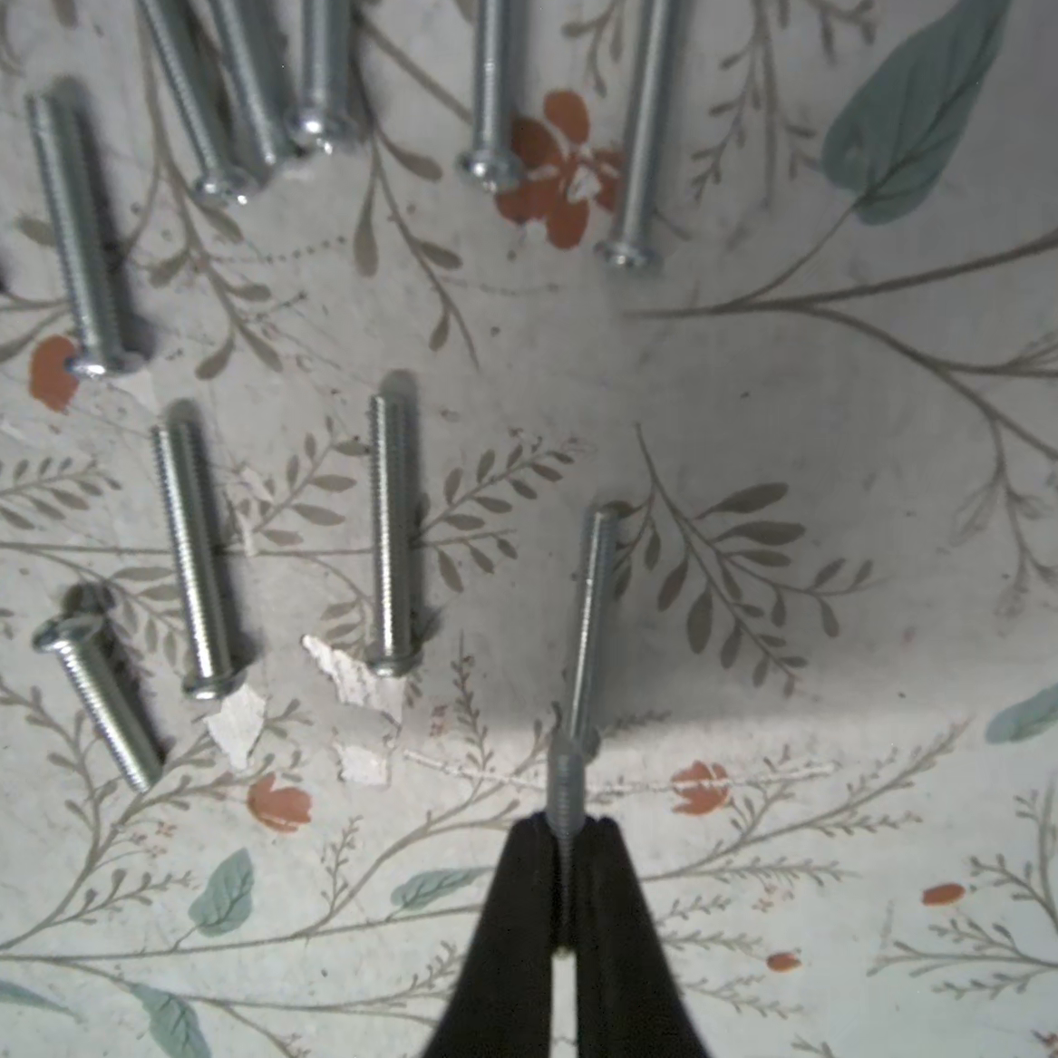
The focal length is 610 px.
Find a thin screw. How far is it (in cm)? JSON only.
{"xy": [69, 636], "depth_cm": 9.9}
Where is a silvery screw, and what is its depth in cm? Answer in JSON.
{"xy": [227, 187], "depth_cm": 8.2}
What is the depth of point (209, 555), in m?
0.100
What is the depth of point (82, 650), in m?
0.101
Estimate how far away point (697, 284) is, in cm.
9.1
